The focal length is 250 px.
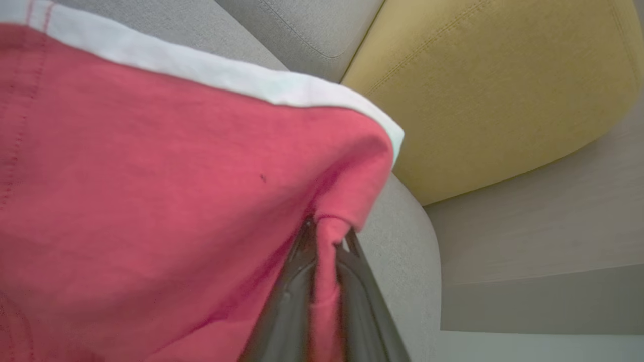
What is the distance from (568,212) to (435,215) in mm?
217

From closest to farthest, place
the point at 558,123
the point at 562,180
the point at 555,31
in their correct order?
the point at 555,31 < the point at 558,123 < the point at 562,180

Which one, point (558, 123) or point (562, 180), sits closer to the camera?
point (558, 123)

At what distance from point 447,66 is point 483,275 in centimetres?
32.7

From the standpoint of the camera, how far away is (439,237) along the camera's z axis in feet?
1.648

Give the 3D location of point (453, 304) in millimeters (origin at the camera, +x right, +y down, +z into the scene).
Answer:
(237, 188, 446)

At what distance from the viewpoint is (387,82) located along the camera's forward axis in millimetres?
371

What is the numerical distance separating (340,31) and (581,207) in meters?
0.531

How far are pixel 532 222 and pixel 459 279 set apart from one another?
147 mm

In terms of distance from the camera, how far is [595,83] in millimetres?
292

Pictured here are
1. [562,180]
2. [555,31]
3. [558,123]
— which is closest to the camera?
[555,31]

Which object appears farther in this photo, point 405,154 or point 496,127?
point 405,154

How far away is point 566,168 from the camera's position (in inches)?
15.09

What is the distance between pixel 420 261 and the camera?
41.8 cm

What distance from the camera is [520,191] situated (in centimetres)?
42.3

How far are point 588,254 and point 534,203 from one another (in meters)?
0.108

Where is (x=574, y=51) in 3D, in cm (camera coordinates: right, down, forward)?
(29.5, -17.7, 27.3)

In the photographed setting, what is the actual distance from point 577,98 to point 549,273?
23.6 cm

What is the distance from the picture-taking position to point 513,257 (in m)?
0.381

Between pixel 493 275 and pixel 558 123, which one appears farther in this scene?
pixel 493 275

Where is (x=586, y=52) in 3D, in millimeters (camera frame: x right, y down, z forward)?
(313, -177, 274)

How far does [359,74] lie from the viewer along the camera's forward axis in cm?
43.1

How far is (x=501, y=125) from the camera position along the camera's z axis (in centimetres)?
34.4
